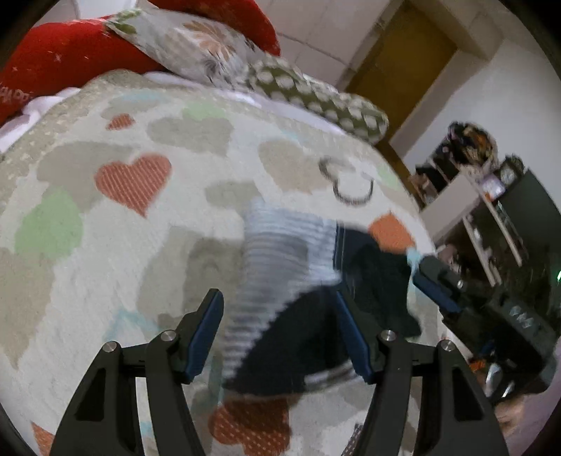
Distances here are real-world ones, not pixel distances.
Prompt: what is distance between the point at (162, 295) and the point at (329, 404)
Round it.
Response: 0.16 m.

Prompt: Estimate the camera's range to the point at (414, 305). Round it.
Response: 0.24 m.

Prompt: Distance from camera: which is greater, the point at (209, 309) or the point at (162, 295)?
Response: The point at (162, 295).

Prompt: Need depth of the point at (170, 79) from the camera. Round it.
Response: 0.36 m.

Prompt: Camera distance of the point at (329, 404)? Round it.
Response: 0.13 m.

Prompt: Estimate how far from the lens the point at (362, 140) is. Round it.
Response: 0.53 m.

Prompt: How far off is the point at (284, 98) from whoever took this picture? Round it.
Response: 0.46 m.

